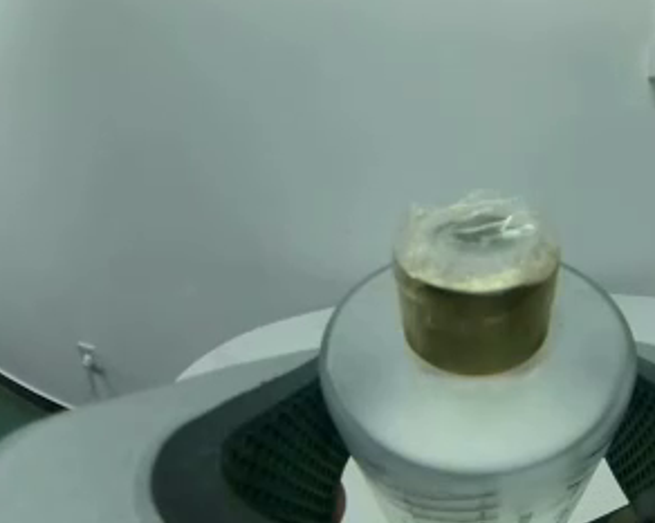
pixel (644,306) compared to pixel (200,10), nearer: Pixel (644,306)
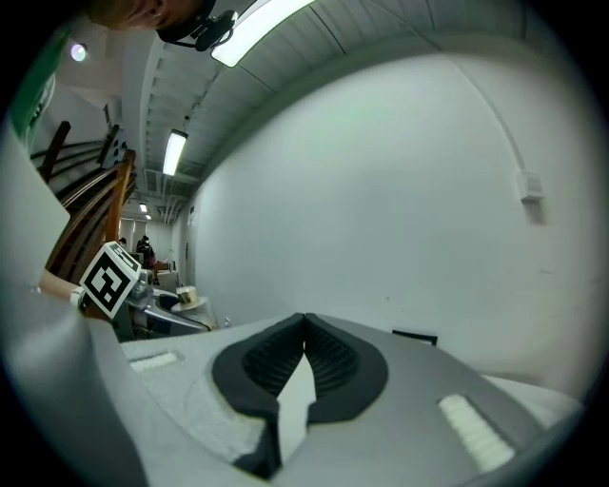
pixel (374,148) compared to pixel (214,220), nearer: Pixel (374,148)
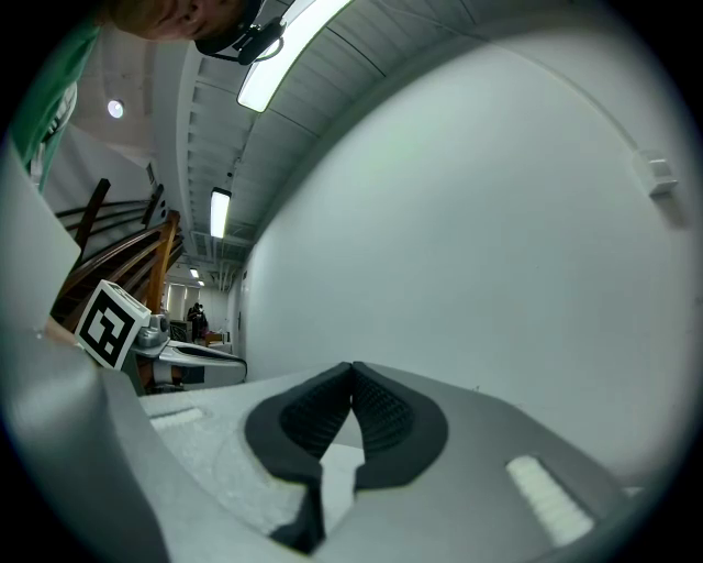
pixel (366,169) compared to pixel (224,230), nearer: Pixel (366,169)
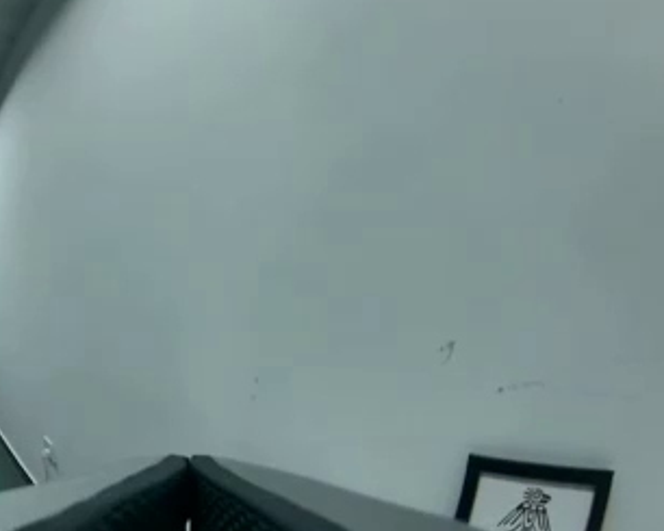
pixel (328,428) compared to pixel (116,313), nearer: Pixel (328,428)
